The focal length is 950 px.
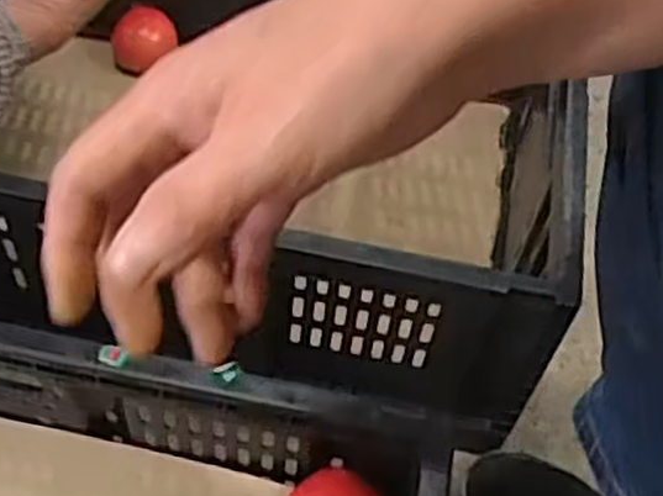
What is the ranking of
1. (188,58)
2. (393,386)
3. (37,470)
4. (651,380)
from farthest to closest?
(393,386) → (37,470) → (651,380) → (188,58)

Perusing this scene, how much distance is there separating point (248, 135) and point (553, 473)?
1.766 feet

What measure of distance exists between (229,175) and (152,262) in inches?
1.27

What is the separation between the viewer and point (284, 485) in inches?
23.07

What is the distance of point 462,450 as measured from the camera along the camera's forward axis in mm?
752

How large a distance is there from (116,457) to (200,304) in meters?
0.317

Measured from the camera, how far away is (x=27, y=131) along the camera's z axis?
937 millimetres

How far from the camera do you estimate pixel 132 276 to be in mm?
258

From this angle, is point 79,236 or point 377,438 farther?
point 377,438

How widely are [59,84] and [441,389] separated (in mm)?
502

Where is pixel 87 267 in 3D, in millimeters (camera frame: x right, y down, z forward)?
(-75, 6, 289)

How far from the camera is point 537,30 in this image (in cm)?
27.3

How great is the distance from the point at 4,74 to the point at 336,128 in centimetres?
39.4

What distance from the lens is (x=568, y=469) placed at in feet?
2.401

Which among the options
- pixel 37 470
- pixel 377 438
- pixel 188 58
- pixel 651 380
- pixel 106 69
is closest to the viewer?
pixel 188 58

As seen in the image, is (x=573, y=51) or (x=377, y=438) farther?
(x=377, y=438)

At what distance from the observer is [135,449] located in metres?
0.596

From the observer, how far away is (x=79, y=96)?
0.939 metres

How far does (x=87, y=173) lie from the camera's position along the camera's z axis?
278 mm

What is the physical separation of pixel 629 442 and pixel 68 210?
314 millimetres

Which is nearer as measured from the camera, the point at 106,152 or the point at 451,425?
the point at 106,152

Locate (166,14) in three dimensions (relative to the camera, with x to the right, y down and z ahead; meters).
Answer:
(-0.166, -0.235, 0.955)

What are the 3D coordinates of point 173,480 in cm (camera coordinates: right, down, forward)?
(-9.9, 14.6, 58.8)
